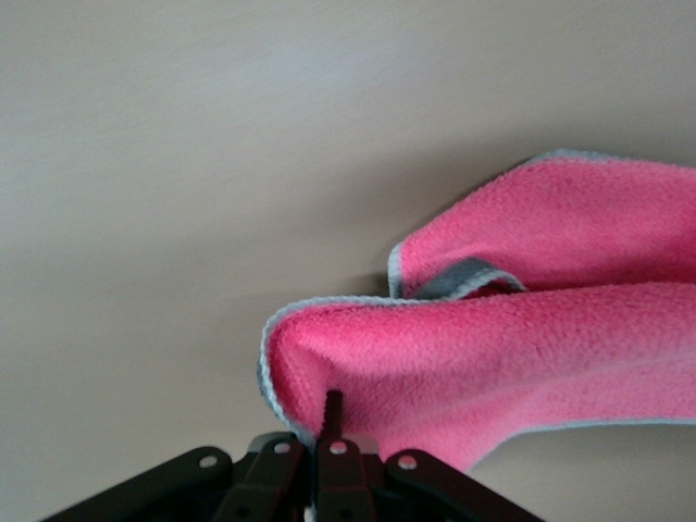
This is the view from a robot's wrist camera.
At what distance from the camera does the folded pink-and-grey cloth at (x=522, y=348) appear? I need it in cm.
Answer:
14.7
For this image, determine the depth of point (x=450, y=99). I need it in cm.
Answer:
16.0
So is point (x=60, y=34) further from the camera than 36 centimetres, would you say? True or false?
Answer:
False
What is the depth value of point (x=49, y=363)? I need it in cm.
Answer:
23.4
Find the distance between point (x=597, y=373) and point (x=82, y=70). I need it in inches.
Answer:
9.6
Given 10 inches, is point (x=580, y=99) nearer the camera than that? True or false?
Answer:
True
